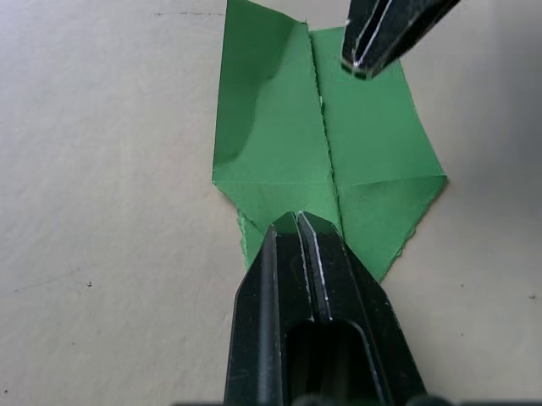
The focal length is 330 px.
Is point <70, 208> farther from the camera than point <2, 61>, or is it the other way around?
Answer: Point <2, 61>.
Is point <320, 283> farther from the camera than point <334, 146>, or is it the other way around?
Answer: Point <334, 146>.
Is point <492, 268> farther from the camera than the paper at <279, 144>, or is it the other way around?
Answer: The paper at <279, 144>.
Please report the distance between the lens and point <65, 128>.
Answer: 0.120 m.
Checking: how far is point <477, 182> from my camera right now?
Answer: 0.109 m.
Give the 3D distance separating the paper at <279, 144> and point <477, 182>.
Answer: 0.067 m.
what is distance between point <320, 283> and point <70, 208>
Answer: 0.086 m.
